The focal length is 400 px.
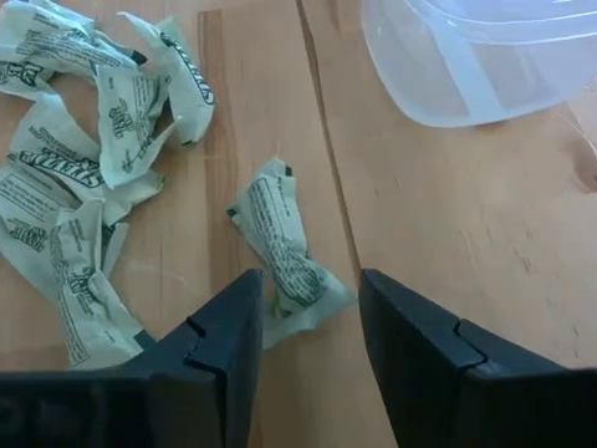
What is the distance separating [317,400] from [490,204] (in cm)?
8.0

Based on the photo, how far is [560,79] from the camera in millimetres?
148

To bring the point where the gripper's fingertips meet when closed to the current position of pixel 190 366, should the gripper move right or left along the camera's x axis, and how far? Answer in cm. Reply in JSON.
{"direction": "left", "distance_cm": 2.1}

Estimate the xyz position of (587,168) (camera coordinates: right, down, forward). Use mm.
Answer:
(94, -18, 135)

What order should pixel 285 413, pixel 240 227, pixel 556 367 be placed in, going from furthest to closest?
pixel 240 227 → pixel 285 413 → pixel 556 367

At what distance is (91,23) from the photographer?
0.170 metres

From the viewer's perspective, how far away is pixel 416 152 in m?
0.140

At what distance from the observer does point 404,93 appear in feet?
0.468

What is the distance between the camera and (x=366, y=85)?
15.3cm

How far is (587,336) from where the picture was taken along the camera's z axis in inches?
4.48

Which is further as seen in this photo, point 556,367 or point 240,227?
point 240,227

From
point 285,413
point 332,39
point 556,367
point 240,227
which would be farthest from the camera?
point 332,39

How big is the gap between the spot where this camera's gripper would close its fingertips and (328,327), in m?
0.014

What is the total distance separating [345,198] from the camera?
134 millimetres

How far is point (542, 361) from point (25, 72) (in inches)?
7.36

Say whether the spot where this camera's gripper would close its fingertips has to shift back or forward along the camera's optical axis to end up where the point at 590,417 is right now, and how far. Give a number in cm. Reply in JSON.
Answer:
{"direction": "back", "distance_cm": 6.8}

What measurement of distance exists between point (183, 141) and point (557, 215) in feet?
0.400

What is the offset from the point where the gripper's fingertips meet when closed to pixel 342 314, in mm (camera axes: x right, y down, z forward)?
(7, 8, 9)

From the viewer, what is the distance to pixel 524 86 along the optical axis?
0.475 feet

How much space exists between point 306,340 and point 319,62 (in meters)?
0.105

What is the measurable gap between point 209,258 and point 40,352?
5.6cm

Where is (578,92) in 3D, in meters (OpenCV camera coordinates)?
(0.100, -0.047, 0.148)

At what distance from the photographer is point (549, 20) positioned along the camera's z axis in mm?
160

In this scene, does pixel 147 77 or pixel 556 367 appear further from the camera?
pixel 147 77

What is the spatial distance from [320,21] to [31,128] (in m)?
0.118

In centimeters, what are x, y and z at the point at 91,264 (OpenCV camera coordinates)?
(-6.0, 1.2, 11.4)

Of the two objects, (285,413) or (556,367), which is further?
(285,413)
